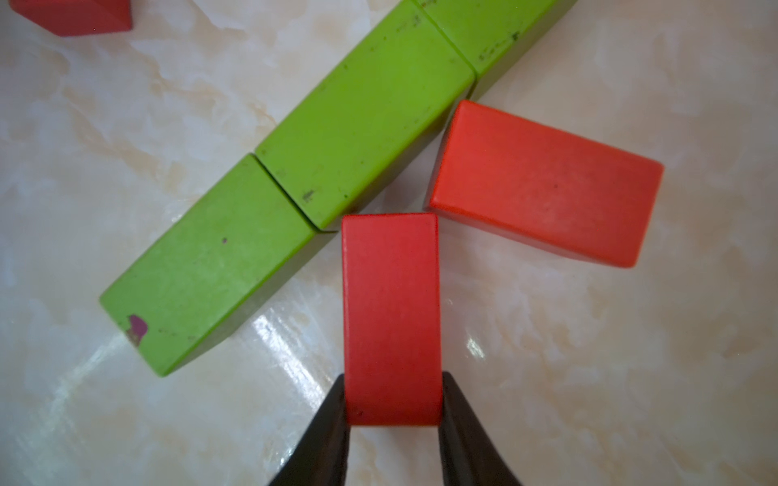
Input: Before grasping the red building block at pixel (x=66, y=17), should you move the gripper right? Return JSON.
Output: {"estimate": false}
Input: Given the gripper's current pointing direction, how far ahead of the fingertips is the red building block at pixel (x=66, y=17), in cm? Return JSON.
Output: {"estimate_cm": 6}
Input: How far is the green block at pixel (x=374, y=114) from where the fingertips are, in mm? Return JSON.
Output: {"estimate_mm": 85}
